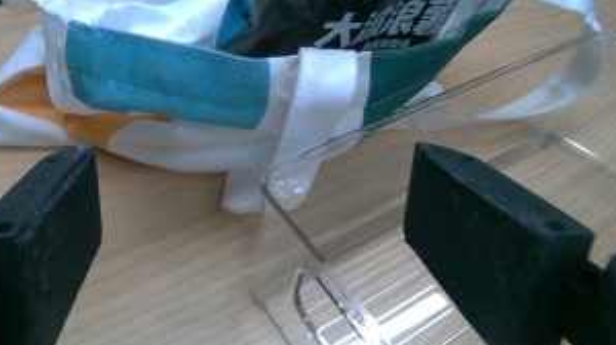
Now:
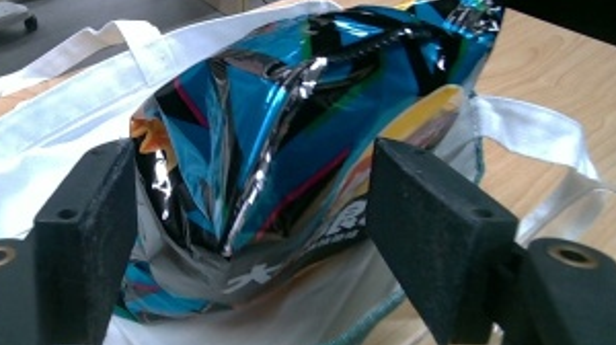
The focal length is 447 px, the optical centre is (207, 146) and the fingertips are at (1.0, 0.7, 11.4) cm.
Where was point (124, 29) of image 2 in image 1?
out of view
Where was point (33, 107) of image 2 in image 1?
out of view
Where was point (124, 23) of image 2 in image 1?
out of view
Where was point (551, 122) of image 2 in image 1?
out of view
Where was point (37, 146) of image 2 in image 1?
[139, 1]
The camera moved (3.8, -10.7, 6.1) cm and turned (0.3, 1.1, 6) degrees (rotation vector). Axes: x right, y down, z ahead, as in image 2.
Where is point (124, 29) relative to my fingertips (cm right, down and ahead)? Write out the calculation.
Same point in image 1: out of view, so can't triangulate
Estimated depth: about 31.3 cm
Right of the camera = (x - centre x) * depth / focal length = (124 - 207) * 31.3 / 447 = -5.8 cm
Down from the camera = (y - centre y) * depth / focal length = (29 - 146) * 31.3 / 447 = -8.2 cm
Offset = (right, down, depth) - fingertips = (-5.8, -8.2, 31.3) - (1.0, 0.7, 11.4) = (-6.8, -8.9, 19.9) cm
Would the fingertips close on that exact spot? no
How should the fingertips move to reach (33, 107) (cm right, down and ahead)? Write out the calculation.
Same point in image 1: out of view, so can't triangulate
Estimated depth: about 28.8 cm
Right of the camera = (x - centre x) * depth / focal length = (33 - 207) * 28.8 / 447 = -11.2 cm
Down from the camera = (y - centre y) * depth / focal length = (107 - 146) * 28.8 / 447 = -2.5 cm
Offset = (right, down, depth) - fingertips = (-11.2, -2.5, 28.8) - (1.0, 0.7, 11.4) = (-12.2, -3.2, 17.4) cm
Would the fingertips close on that exact spot? no
